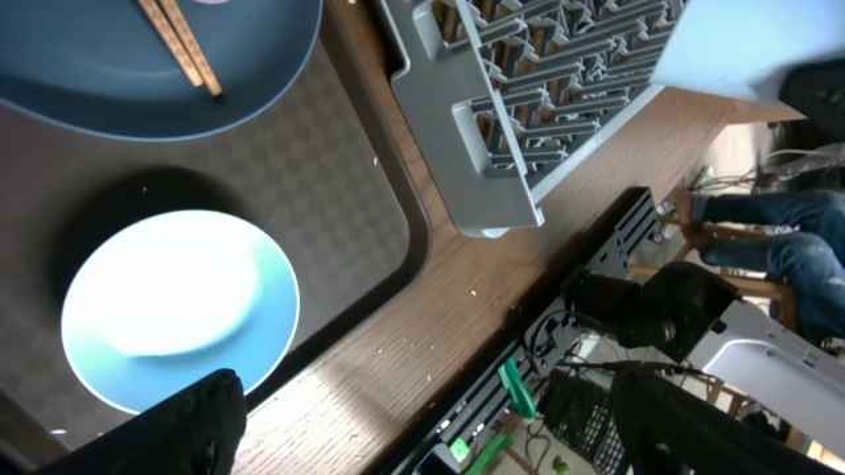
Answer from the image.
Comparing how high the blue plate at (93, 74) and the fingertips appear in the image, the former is higher.
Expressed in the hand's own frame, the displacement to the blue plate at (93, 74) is 19 cm left, 5 cm up and 18 cm forward.
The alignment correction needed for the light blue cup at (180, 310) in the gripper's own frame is 16 cm left and 9 cm down.
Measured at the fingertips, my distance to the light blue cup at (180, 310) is 24 cm.
